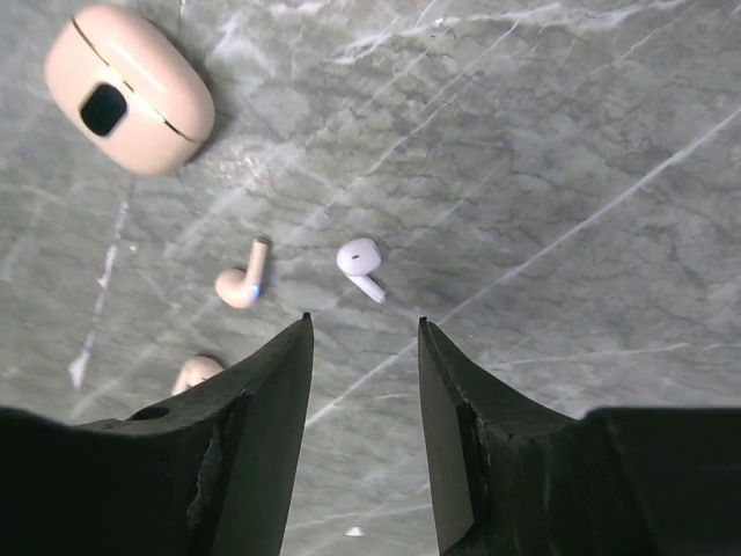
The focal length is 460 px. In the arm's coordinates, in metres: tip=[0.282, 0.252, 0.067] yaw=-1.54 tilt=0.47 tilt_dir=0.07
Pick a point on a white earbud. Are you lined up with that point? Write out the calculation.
White earbud: pixel (359, 257)
Where the gripper would land: (370, 269)
Offset right in the image ≈ -0.005 m
Offset up in the image ≈ 0.005 m
Image right, in the arm's axes = (cos(yaw), sin(yaw)) = (cos(-1.54), sin(-1.54)) = (0.031, -1.000)
Image up, in the arm's axes = (-sin(yaw), cos(yaw)) = (1.000, 0.031)
Move = offset right × image right + offset up × image up = -0.005 × (0.031, -1.000) + 0.005 × (1.000, 0.031) = (0.005, 0.005) m
New position = tip + move = (0.282, 0.252) + (0.005, 0.005) = (0.287, 0.257) m
Distance to move = √(0.005² + 0.005²) = 0.007 m
Lined up (within 0.02 m)? 0.007 < 0.02, so yes
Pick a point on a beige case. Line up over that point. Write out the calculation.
Beige case: pixel (119, 80)
Where the gripper would land: (370, 269)
Offset right in the image ≈ -0.080 m
Offset up in the image ≈ 0.076 m
Image right, in the arm's axes = (cos(yaw), sin(yaw)) = (cos(-1.54), sin(-1.54)) = (0.031, -1.000)
Image up, in the arm's axes = (-sin(yaw), cos(yaw)) = (1.000, 0.031)
Move = offset right × image right + offset up × image up = -0.080 × (0.031, -1.000) + 0.076 × (1.000, 0.031) = (0.074, 0.082) m
New position = tip + move = (0.282, 0.252) + (0.074, 0.082) = (0.356, 0.334) m
Distance to move = √(0.074² + 0.082²) = 0.110 m
Lined up to begin with (within 0.02 m)? 0.110 ≥ 0.02, so no
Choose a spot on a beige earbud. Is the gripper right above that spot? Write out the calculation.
Beige earbud: pixel (199, 370)
Where the gripper would land: (370, 269)
Offset right in the image ≈ -0.080 m
Offset up in the image ≈ -0.048 m
Image right, in the arm's axes = (cos(yaw), sin(yaw)) = (cos(-1.54), sin(-1.54)) = (0.031, -1.000)
Image up, in the arm's axes = (-sin(yaw), cos(yaw)) = (1.000, 0.031)
Move = offset right × image right + offset up × image up = -0.080 × (0.031, -1.000) + (-0.048) × (1.000, 0.031) = (-0.050, 0.079) m
New position = tip + move = (0.282, 0.252) + (-0.050, 0.079) = (0.232, 0.331) m
Distance to move = √((-0.050)² + 0.079²) = 0.093 m
Lined up (within 0.02 m)? 0.093 ≥ 0.02, so no
